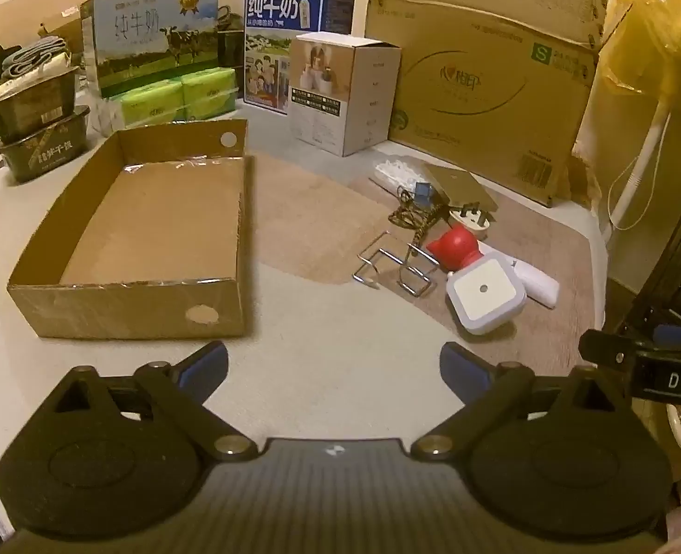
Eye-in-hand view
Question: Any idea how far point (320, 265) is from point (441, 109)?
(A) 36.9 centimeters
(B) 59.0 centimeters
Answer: A

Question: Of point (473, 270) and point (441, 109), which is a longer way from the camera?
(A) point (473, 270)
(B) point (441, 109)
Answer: B

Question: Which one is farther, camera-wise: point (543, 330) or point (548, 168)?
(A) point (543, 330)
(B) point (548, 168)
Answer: B

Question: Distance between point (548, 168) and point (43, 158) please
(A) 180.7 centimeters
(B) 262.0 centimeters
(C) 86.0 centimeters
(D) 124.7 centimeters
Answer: C

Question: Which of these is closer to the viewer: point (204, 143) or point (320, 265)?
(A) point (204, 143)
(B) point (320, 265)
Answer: B

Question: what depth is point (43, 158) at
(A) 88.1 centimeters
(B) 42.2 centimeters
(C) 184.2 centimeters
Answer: B

